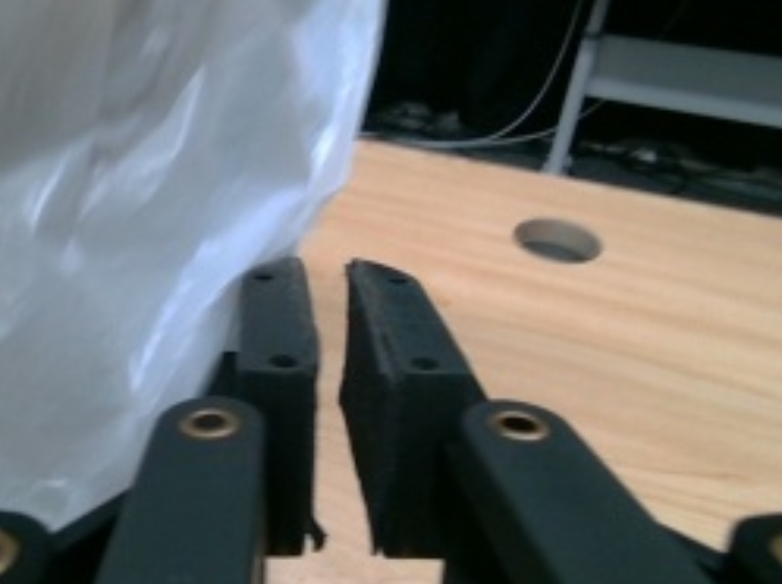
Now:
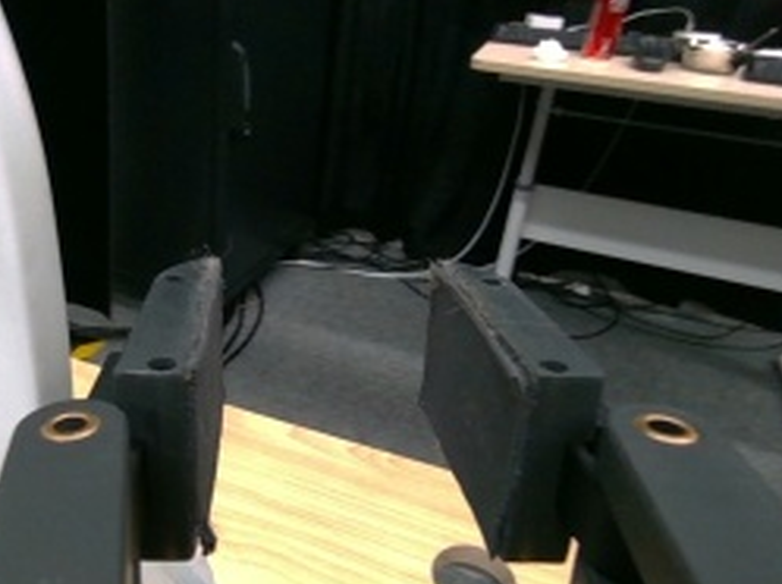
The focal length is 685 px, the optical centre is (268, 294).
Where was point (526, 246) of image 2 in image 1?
[591, 107]
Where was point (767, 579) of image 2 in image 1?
on the gripper
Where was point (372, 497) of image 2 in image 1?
[450, 186]
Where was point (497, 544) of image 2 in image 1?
on the gripper
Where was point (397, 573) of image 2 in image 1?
[478, 235]
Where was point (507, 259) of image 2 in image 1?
[567, 125]
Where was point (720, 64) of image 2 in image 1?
out of view
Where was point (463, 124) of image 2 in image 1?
out of view
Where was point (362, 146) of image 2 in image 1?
[419, 7]
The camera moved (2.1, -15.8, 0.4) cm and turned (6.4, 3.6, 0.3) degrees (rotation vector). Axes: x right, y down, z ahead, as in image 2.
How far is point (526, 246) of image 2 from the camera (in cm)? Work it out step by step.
Same point in image 1: (591, 107)
Lens distortion: small
Corrected for the turn = (591, 107) rotated by (-6.4, -3.6, -0.3) degrees = (532, 189)
Parallax in y = 189 - 246 = -57 px
Pixels from centre = 189 - 294 = -105 px
Depth = (focal length * move down - pixels from centre * move ahead) / parallax = (685 * (-15.8) - (-105) * 0.4) / (-57) = (-10823 - (-42)) / (-57) = -10781 / (-57) = 189.1 cm
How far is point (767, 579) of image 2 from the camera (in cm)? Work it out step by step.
Same point in image 1: it moves with the camera, so can't triangulate
Estimated depth: about 5.1 cm
